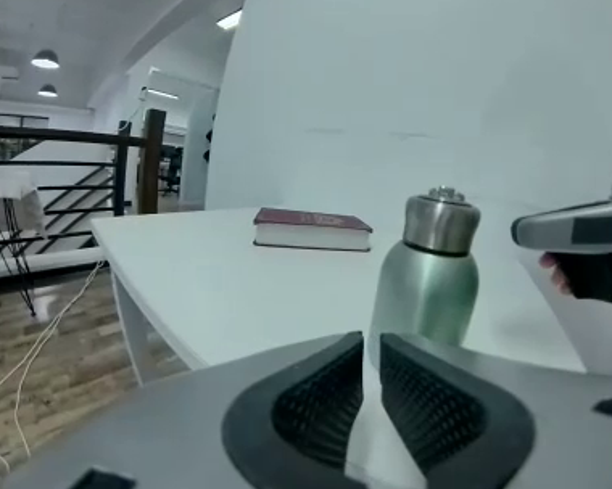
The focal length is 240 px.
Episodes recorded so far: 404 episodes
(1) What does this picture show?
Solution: It shows a gripper close to a green bottle on a white table, with a red book lying farther back.
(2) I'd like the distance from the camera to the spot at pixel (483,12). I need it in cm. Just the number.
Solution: 38.0
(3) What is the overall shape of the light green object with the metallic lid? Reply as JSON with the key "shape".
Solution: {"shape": "cylindrical"}
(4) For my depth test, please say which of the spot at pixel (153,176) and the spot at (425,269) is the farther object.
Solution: spot at pixel (153,176)
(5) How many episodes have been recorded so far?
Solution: So far, 404 episodes have been recorded.
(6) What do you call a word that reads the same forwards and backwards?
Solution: A palindrome
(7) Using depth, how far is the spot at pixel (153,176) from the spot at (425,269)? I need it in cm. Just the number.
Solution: 247.7
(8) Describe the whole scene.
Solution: A white table stands against a white wall, with a dark red book and a light green bottle with a silver lid on it. A gripper with dark, textured pads is in the foreground, and part of another grey device shows at the right. To the left are a wooden floor, a dark railing and ceiling lamps.
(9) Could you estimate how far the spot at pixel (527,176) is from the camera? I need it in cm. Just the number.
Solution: 42.4
